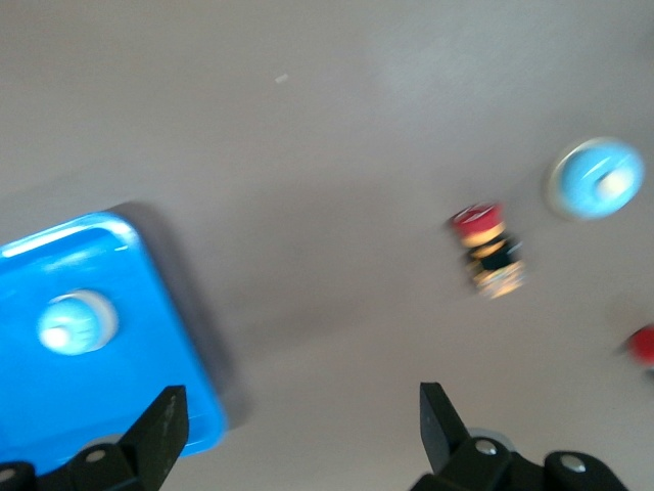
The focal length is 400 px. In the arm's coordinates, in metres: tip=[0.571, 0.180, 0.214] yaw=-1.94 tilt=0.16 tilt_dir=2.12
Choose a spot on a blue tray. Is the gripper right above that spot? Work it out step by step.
Blue tray: pixel (62, 401)
Where the gripper would land: (338, 254)
Offset right in the picture ≈ -0.309 m
Offset up in the picture ≈ -0.170 m
Picture right, in the arm's axes = (cos(yaw), sin(yaw)) = (cos(-1.94), sin(-1.94)) = (-0.361, -0.933)
Picture up, in the arm's axes = (-sin(yaw), cos(yaw)) = (0.933, -0.361)
Move = offset right · picture right + offset up · picture up = -0.309 · (-0.361, -0.933) + (-0.170) · (0.933, -0.361) = (-0.047, 0.350) m
Goal = tip + move = (0.571, 0.180) + (-0.047, 0.350) = (0.524, 0.530) m
Distance to move = √((-0.047)² + 0.350²) = 0.353 m
Lined up (within 0.02 m)? 0.353 ≥ 0.02, so no
